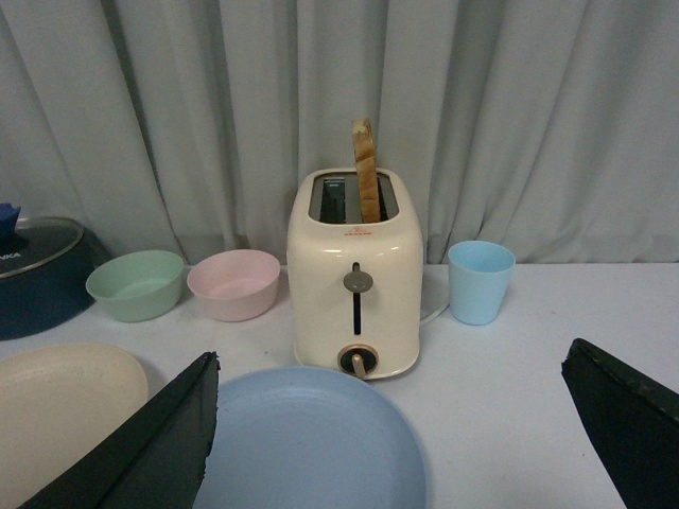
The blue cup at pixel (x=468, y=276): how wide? I'd estimate 6.5 centimetres.
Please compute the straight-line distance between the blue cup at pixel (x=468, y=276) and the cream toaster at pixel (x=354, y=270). I get 18.0 centimetres.
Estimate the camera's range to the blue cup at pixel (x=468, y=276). It's roughly 47.5 centimetres from the lens.
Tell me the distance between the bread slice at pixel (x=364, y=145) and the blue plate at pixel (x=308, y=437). Estimated: 27.3 centimetres.
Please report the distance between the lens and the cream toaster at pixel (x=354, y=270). About 35.3 centimetres.
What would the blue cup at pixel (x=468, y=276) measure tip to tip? Somewhere around 10.1 centimetres.
